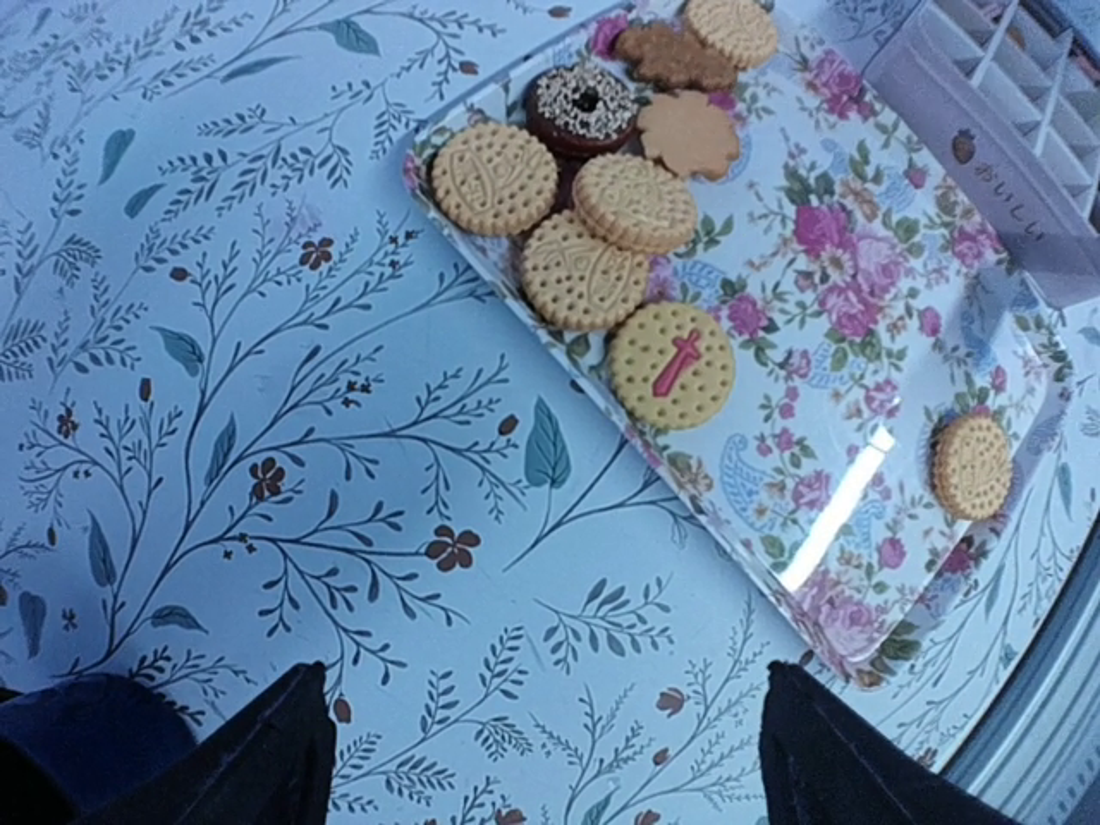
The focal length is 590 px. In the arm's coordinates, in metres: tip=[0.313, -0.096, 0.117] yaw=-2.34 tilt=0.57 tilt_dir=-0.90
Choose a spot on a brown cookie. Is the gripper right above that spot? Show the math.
Brown cookie: pixel (671, 59)
Spot straight below the gripper: (521, 584)
Gap right in the image ≈ 0.063 m
Gap up in the image ≈ 0.218 m
Image right, in the arm's axes = (cos(yaw), sin(yaw)) = (cos(-2.34), sin(-2.34)) = (-0.696, -0.718)
Image up, in the arm's axes = (-sin(yaw), cos(yaw)) = (0.718, -0.696)
Move = gap right × image right + gap up × image up = 0.063 × (-0.696, -0.718) + 0.218 × (0.718, -0.696) = (0.113, -0.197) m
Goal = tip + move = (0.313, -0.096) + (0.113, -0.197) = (0.426, -0.293) m
Length of the move = √(0.113² + (-0.197)²) = 0.227 m
Lined up (within 0.02 m)? 0.227 ≥ 0.02, so no
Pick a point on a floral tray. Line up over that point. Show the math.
Floral tray: pixel (880, 318)
Spot straight below the gripper: (521, 584)
Gap right in the image ≈ 0.157 m
Gap up in the image ≈ 0.106 m
Image right, in the arm's axes = (cos(yaw), sin(yaw)) = (cos(-2.34), sin(-2.34)) = (-0.696, -0.718)
Image up, in the arm's axes = (-sin(yaw), cos(yaw)) = (0.718, -0.696)
Move = gap right × image right + gap up × image up = 0.157 × (-0.696, -0.718) + 0.106 × (0.718, -0.696) = (-0.033, -0.187) m
Goal = tip + move = (0.313, -0.096) + (-0.033, -0.187) = (0.280, -0.283) m
Length of the move = √((-0.033)² + (-0.187)²) = 0.190 m
Lined up already (within 0.02 m)? 0.190 ≥ 0.02, so no
